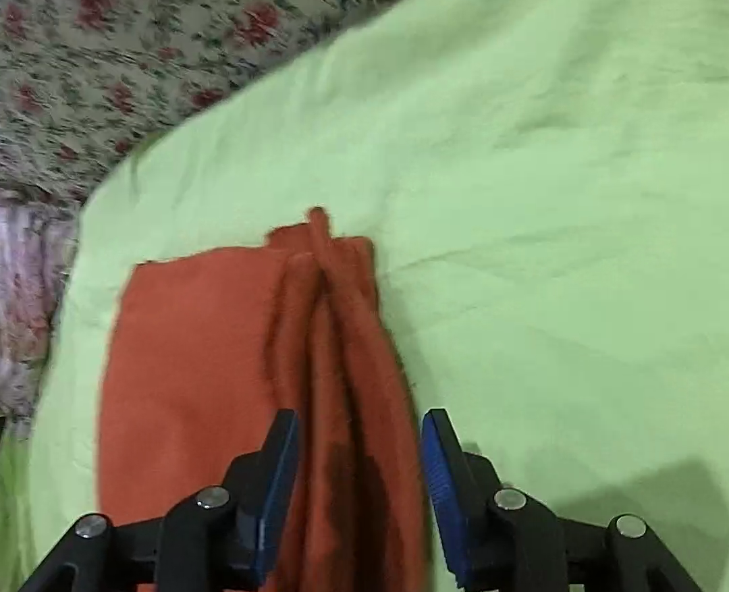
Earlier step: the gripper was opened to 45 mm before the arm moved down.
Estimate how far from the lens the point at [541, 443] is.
12.6 centimetres.
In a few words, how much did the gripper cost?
Can't tell from the photo.
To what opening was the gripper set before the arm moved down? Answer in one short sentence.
The gripper was opened to 45 mm.
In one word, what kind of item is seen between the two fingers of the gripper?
Cloth
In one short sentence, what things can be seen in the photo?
A folded rust-red cloth, a light green sheet, floral fabrics and two black gripper fingers with blue pads are in view.
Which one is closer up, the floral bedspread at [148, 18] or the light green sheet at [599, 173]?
The light green sheet.
